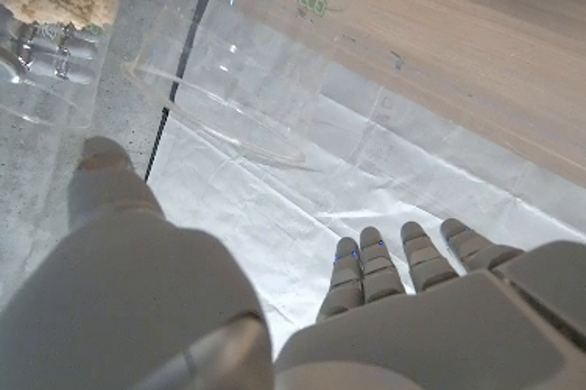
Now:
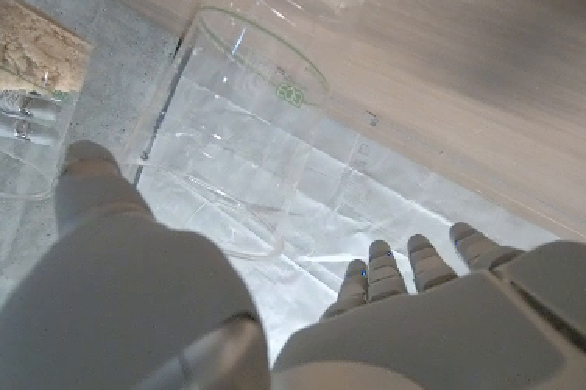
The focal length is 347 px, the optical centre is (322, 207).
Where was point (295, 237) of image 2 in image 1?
[315, 194]
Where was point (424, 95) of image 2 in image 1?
[455, 14]
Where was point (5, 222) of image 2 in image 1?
[39, 177]
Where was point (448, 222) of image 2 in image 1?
[470, 179]
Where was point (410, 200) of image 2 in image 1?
[434, 155]
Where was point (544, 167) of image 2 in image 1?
[584, 93]
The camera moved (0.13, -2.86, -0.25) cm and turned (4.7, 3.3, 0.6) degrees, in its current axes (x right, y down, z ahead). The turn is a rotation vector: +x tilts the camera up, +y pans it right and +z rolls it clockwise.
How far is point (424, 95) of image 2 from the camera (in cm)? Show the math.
Match in image 1: (455, 14)
Lens distortion: small, but non-square pixels can throw off triangulation
Depth ~ 26.5 cm
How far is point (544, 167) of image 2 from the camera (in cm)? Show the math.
Match in image 1: (584, 93)
Lens distortion: small, but non-square pixels can throw off triangulation
Depth ~ 27.3 cm
